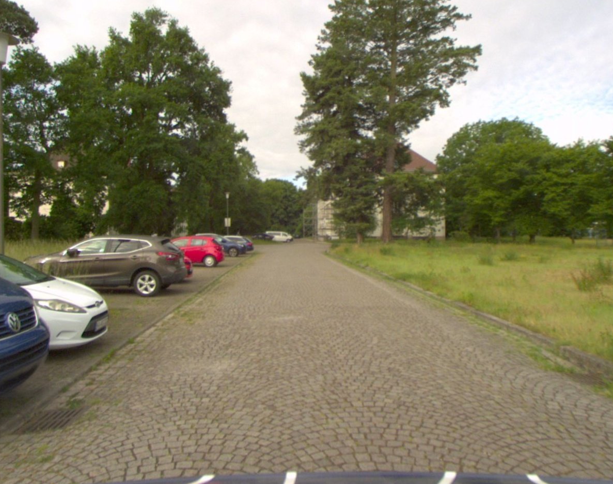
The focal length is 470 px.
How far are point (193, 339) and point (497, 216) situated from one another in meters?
46.3

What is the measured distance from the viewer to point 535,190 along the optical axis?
149 ft

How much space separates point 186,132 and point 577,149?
4361 cm

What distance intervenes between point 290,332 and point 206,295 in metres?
6.05

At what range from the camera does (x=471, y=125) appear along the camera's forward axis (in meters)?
68.8

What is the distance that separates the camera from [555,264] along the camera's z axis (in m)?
22.9

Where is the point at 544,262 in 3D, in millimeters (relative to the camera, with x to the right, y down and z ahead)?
(11344, 991, 22786)

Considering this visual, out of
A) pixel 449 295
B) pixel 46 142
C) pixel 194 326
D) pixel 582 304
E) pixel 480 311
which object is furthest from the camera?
pixel 46 142

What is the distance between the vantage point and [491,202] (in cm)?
4730

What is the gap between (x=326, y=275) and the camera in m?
18.0

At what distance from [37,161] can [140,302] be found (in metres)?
28.6

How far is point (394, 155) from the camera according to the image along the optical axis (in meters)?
44.0

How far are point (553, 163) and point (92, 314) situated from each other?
1905 inches

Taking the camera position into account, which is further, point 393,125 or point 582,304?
point 393,125

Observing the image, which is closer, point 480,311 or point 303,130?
point 480,311

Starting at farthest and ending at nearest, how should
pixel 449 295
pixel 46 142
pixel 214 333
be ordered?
pixel 46 142
pixel 449 295
pixel 214 333

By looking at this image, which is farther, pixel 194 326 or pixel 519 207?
pixel 519 207

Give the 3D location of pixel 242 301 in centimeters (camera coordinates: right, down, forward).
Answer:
(-157, 148, 1163)

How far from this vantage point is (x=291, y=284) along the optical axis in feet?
49.3

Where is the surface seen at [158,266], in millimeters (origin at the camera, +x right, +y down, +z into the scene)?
(-3770, 625, 11912)

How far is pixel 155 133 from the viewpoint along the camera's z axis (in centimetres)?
4780

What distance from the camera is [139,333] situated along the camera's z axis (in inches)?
324

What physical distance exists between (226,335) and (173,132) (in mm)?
51968
